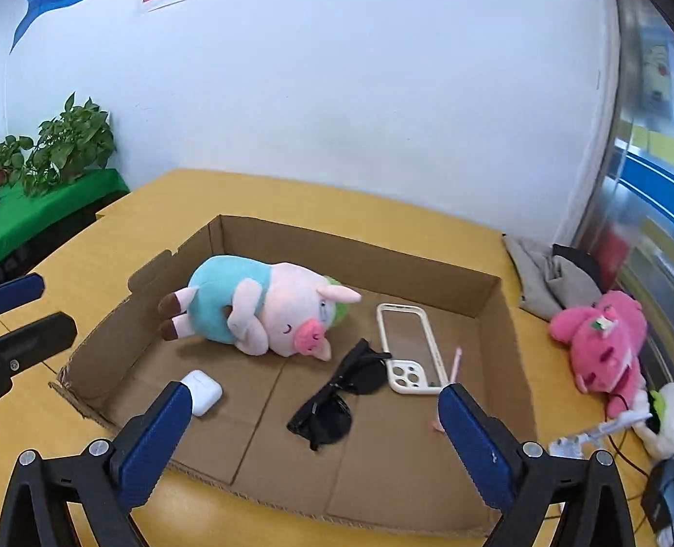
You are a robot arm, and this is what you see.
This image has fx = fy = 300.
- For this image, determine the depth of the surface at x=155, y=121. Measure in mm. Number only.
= 816
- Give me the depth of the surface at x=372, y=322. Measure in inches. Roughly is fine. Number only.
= 16
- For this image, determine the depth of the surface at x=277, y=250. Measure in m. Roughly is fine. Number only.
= 0.45
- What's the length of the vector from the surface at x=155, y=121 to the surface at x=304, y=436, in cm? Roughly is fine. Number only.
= 108
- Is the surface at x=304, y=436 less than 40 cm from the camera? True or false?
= true
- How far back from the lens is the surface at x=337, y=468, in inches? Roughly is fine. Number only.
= 10
